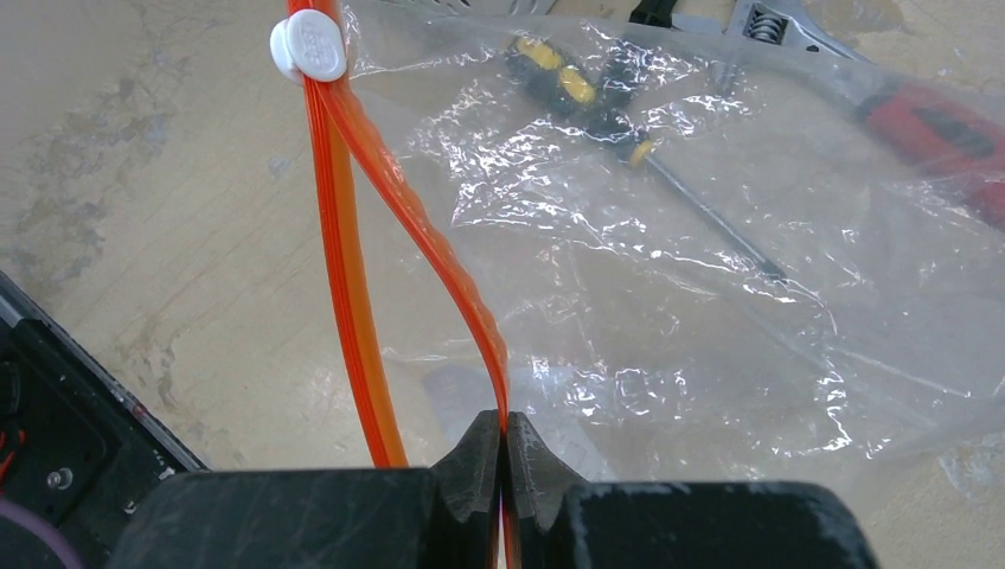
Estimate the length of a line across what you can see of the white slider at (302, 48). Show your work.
True span ≈ 1.6 cm
Edges: (272, 54), (343, 40)
Apparent span = √((343 - 272)² + (54 - 40)²) = 72 px
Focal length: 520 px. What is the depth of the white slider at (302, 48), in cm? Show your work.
Distance from the camera = focal length · true span / apparent span = 520 · 1.6 / 72 = 11.6 cm
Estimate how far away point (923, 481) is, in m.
0.240
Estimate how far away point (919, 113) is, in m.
0.254
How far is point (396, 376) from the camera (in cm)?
30.3
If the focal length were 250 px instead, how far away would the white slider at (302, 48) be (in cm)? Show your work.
Distance from the camera = focal length · true span / apparent span = 250 · 1.6 / 72 = 5.6 cm
